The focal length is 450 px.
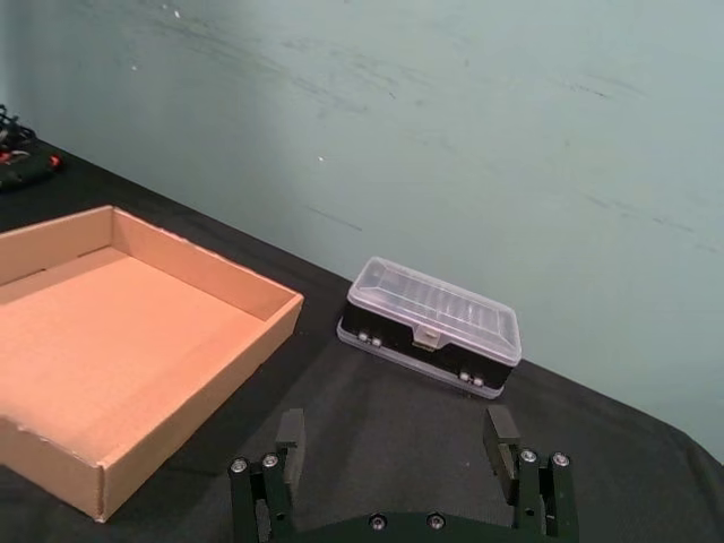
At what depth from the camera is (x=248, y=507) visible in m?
0.123

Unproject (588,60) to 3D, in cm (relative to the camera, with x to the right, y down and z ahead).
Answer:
(29.5, -27.4, 57.2)

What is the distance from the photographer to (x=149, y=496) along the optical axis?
0.760 feet

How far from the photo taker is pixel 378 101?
0.683 meters

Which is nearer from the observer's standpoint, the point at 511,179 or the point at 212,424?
the point at 212,424

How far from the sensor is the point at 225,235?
49.9cm

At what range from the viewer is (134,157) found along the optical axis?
2.914 feet

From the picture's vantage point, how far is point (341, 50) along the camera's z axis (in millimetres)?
676

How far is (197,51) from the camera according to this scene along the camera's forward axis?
75.8 centimetres

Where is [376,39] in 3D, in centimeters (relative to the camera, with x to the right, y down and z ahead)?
(2.2, -34.4, 65.4)

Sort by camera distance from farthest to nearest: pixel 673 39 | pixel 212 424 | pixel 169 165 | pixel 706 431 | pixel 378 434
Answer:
pixel 169 165, pixel 706 431, pixel 673 39, pixel 378 434, pixel 212 424

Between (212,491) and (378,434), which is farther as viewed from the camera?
(378,434)

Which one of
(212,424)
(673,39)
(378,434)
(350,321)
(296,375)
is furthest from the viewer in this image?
(673,39)

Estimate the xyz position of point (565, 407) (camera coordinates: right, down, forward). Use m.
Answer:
(0.192, 0.128, 0.417)

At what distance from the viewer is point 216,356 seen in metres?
0.334

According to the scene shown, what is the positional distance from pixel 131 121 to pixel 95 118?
0.094m

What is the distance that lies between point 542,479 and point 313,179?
68.5 cm

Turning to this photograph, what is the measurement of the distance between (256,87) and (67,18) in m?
0.418

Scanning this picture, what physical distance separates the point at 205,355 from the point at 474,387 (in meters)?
0.227

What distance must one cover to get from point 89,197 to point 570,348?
70.9cm

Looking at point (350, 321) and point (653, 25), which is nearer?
point (350, 321)

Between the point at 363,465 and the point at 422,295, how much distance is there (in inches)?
6.70

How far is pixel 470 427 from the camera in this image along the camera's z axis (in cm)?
35.5
